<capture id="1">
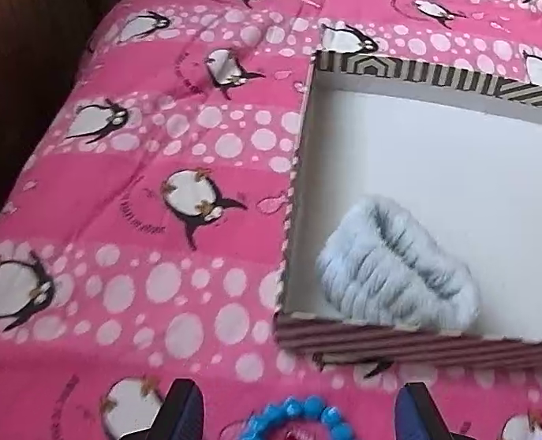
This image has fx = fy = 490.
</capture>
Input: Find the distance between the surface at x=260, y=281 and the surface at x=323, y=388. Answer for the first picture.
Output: About 67 millimeters.
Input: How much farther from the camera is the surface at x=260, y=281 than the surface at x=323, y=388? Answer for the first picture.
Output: About 39 millimeters.
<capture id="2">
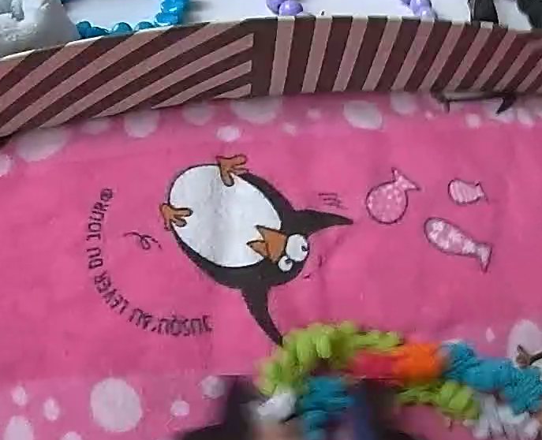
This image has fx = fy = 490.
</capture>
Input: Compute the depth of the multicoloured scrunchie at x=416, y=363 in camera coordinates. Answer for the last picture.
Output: About 117 millimeters.
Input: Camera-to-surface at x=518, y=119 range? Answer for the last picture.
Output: About 170 millimeters.
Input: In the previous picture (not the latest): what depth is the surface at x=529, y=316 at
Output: About 238 millimeters.
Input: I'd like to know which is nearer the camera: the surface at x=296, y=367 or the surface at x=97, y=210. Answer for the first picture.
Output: The surface at x=296, y=367.
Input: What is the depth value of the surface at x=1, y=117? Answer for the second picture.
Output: About 140 millimeters.
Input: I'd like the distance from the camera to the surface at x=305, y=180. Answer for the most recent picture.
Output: About 149 millimeters.
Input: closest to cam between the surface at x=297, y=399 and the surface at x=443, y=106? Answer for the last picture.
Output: The surface at x=297, y=399.
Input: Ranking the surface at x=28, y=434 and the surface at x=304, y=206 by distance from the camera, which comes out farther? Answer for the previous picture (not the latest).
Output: The surface at x=304, y=206.
